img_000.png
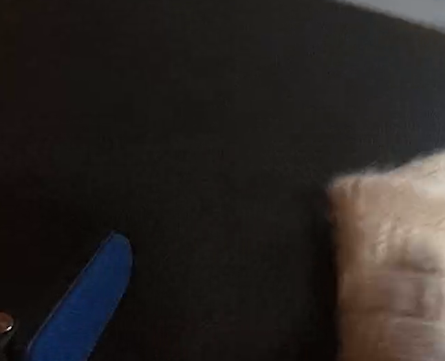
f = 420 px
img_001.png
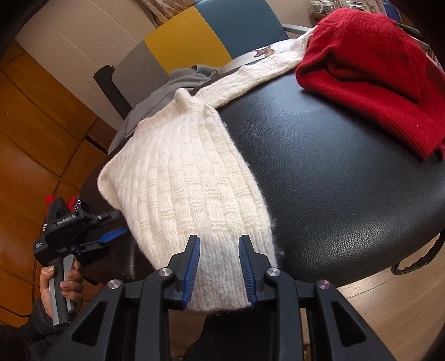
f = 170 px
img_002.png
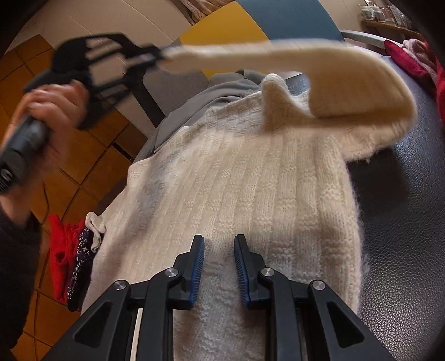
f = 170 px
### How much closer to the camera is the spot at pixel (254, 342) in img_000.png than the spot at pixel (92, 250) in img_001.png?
10.8 centimeters

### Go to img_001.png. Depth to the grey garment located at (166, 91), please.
about 76.8 centimeters

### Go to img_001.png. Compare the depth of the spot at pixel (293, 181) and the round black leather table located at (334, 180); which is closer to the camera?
the round black leather table located at (334, 180)

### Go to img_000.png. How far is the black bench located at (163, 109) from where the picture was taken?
about 22.0 centimeters

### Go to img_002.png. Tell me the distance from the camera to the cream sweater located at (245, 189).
about 16.0 centimeters

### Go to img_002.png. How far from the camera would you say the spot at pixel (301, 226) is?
about 10.4 centimeters

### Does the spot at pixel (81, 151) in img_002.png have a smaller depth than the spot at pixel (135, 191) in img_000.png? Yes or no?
no

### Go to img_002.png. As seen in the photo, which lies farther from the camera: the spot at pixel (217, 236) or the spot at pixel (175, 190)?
the spot at pixel (175, 190)

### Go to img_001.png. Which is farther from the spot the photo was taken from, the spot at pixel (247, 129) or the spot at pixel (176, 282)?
the spot at pixel (247, 129)

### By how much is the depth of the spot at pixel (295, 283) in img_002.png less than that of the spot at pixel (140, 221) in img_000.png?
10.7 centimeters

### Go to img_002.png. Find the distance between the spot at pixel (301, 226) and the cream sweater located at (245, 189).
about 6.9 centimeters

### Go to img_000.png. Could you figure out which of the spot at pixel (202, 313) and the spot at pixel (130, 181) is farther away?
the spot at pixel (130, 181)

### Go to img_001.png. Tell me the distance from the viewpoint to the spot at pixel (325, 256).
about 13.2 centimeters

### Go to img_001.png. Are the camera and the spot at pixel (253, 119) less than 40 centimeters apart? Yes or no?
yes

